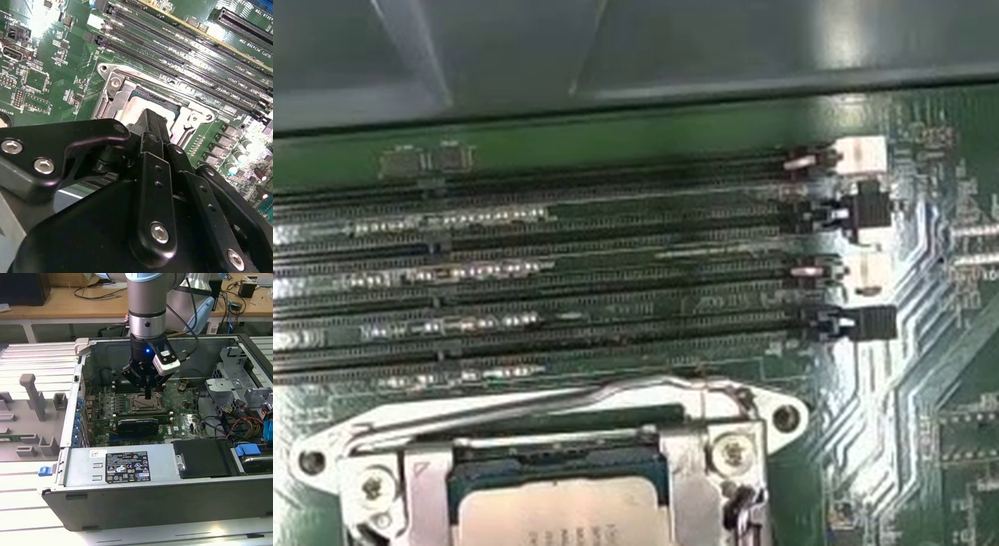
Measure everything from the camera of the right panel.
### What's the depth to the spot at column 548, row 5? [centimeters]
Around 11.5 centimeters

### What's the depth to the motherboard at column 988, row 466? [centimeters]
Around 20.1 centimeters

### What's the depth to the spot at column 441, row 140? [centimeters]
Around 18.3 centimeters

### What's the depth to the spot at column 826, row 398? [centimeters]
Around 19.5 centimeters

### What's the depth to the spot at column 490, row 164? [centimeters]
Around 18.4 centimeters

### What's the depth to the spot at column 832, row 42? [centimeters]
Around 15.1 centimeters

